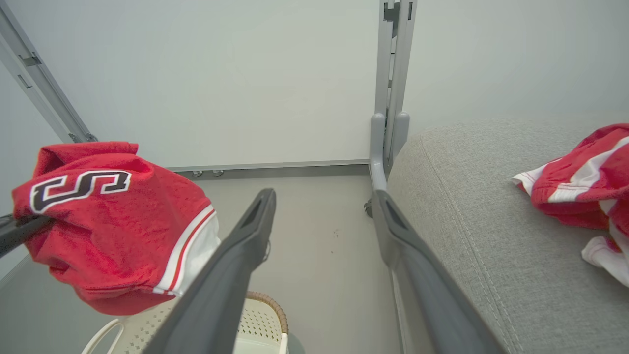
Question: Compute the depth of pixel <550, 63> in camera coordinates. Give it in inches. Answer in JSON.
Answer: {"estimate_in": 22.5}

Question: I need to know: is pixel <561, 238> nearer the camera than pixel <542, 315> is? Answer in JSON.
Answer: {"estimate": false}

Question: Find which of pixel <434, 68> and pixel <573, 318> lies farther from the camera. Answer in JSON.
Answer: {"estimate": "pixel <434, 68>"}

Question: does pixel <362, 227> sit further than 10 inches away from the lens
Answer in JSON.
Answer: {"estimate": true}

